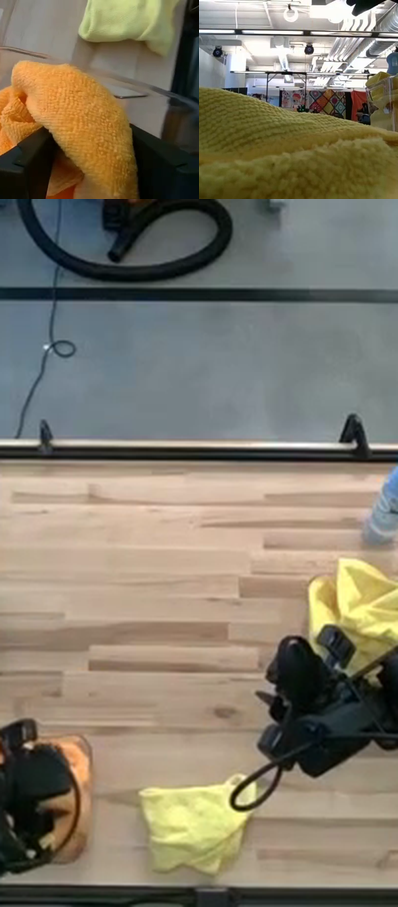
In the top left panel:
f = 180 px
**Question:** Horizontal alignment with the orange towel at (73, 110) requires moving which way, left or right? Answer in a sentence.
**Answer:** In the photo, the orange towel at (73, 110) is found to the left of the gripper.

